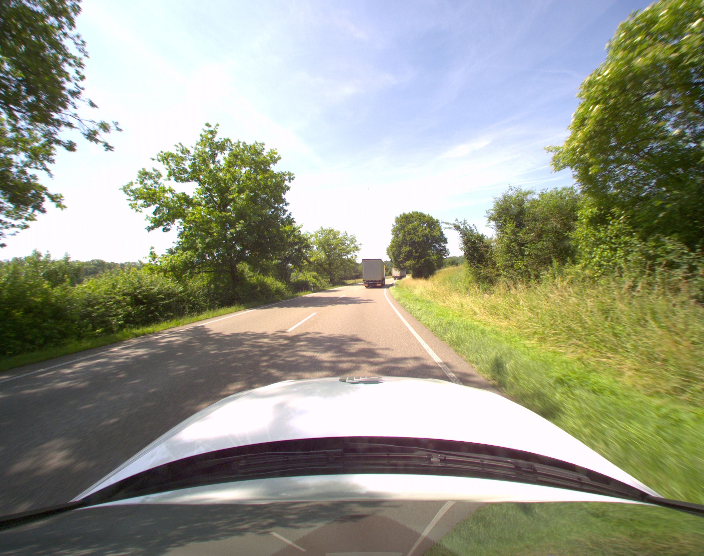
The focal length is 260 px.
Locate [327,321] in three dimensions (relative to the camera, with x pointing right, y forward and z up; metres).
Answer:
(-1.04, 9.38, -1.57)

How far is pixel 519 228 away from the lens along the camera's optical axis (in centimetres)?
1106

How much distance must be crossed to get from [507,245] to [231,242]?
563 inches

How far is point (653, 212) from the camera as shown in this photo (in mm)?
5784

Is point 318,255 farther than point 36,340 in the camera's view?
Yes

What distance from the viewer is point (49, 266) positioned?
69.4ft

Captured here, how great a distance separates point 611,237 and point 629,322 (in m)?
4.11

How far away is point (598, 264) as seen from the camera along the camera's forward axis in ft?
23.7

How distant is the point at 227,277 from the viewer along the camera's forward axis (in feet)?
57.2

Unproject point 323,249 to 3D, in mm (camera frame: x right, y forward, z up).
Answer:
(-6725, 52767, 5380)

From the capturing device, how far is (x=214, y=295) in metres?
15.5

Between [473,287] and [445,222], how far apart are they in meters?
4.35

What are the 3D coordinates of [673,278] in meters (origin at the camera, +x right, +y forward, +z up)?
(6.59, 5.48, -0.04)

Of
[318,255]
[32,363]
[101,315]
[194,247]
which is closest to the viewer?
[32,363]

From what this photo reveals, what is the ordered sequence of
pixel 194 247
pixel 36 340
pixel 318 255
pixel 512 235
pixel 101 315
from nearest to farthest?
pixel 36 340 → pixel 101 315 → pixel 512 235 → pixel 194 247 → pixel 318 255

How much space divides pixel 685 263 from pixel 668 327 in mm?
2220

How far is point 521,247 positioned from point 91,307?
15.5 meters

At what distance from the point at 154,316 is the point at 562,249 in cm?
1622

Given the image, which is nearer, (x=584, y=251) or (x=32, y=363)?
(x=32, y=363)

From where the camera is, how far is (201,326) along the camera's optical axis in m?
9.04

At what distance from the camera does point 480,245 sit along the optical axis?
14068mm

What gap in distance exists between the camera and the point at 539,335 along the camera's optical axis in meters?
6.00

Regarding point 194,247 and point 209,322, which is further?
point 194,247
